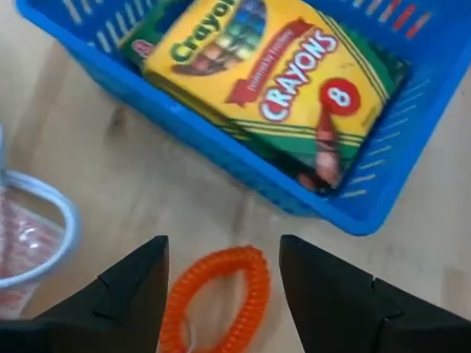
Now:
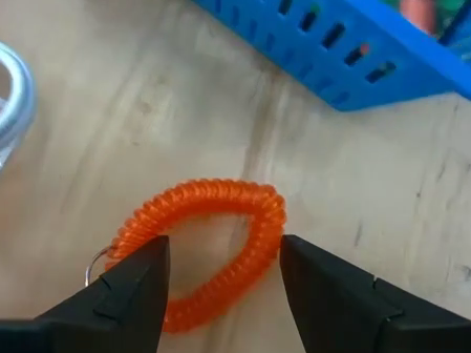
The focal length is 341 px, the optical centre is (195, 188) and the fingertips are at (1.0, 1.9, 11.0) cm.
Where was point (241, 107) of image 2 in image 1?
[222, 212]
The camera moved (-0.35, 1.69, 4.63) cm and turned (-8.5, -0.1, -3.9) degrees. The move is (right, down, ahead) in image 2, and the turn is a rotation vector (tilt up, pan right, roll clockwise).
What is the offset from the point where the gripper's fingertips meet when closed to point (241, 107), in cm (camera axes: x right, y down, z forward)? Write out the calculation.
Same point in image 1: (222, 212)
Lens distortion: small
With the camera's turn undone = (222, 212) rotated by (8.5, 0.1, 3.9) degrees = (223, 163)
Parallax in y = 163 - 107 = 56 px
Pixels from centre = 163 - 188 = -25 px
Depth = (focal length * move down - pixels from centre * move ahead) / parallax = (341 * 1.69 - (-25) * 4.63) / 56 = (576.29 - (-115.75)) / 56 = 692.04 / 56 = 12.4 cm
Right of the camera = (x - centre x) * depth / focal length = (241 - 195) * 12.4 / 341 = 1.7 cm
Down from the camera = (y - centre y) * depth / focal length = (107 - 188) * 12.4 / 341 = -2.9 cm
Offset = (right, down, depth) - fingertips = (1.7, -2.9, 12.4) - (1.0, 1.9, 11.0) = (0.7, -4.8, 1.4) cm
Between the fingers? no
